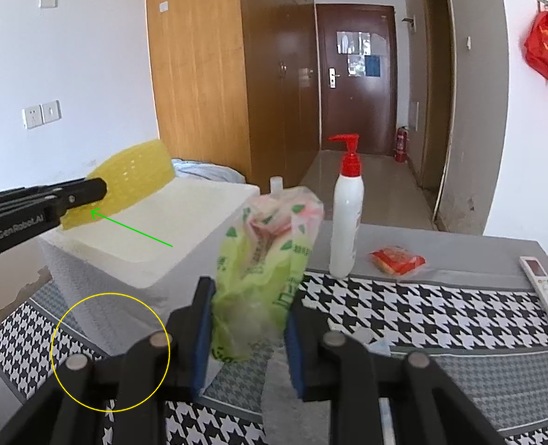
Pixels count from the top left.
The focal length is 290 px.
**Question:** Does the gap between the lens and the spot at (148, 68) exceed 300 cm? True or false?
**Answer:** false

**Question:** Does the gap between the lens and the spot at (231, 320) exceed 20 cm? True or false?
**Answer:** false

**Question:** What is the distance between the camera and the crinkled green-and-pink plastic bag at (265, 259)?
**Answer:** 11.4 cm

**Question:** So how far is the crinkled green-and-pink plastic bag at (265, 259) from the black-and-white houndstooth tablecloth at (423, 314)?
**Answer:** 31.5 cm

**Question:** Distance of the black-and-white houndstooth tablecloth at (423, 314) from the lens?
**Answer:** 32.8 cm

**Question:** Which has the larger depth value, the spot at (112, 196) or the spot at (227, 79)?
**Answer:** the spot at (227, 79)

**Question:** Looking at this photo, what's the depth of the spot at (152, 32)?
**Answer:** 125.4 cm

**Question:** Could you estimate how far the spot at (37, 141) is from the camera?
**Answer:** 81.4 cm

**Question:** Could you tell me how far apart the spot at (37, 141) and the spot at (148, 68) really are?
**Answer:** 81.7 cm

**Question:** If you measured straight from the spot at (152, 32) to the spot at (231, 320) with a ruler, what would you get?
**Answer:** 173.4 cm

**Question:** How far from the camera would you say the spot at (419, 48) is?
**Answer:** 232.7 cm

